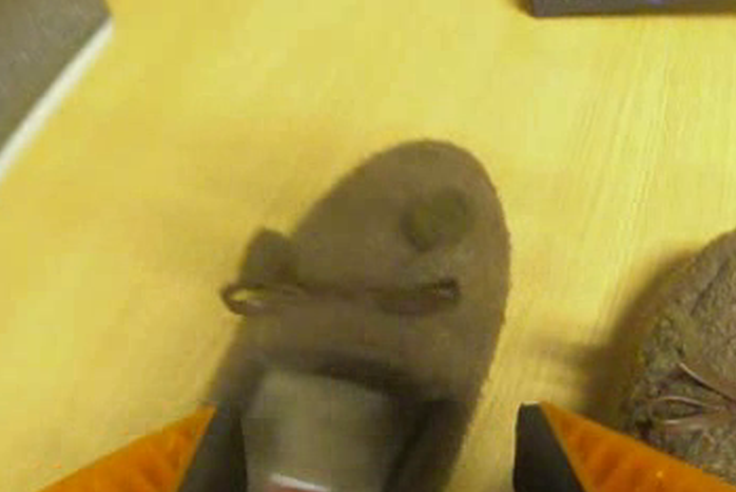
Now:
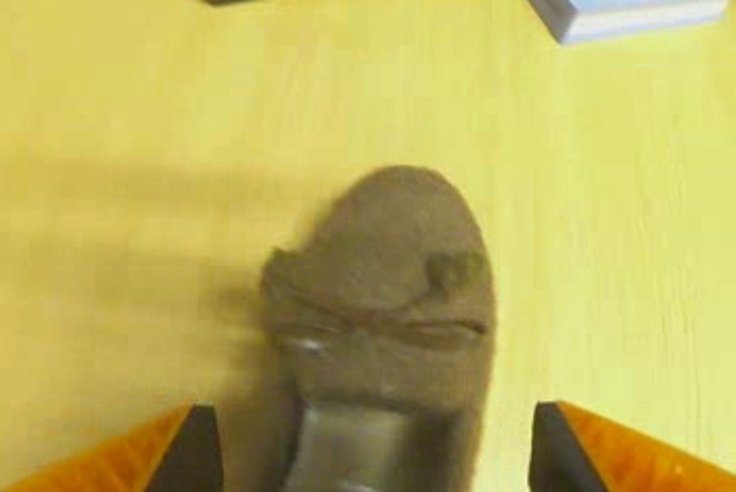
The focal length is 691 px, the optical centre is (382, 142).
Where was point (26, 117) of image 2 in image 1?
[316, 108]
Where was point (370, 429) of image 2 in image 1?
moved
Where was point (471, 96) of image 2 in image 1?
out of view
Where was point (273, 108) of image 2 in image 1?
[599, 139]
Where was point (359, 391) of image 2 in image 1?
moved
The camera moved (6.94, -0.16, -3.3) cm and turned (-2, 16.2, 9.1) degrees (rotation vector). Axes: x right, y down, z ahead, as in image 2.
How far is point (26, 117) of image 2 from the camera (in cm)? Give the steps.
Match in image 1: (316, 108)
Lens distortion: too large to triangulate
Estimated depth ≈ 35.3 cm
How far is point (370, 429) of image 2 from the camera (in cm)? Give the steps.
Match in image 1: it moved, so can't triangulate
Estimated depth ≈ 21.4 cm
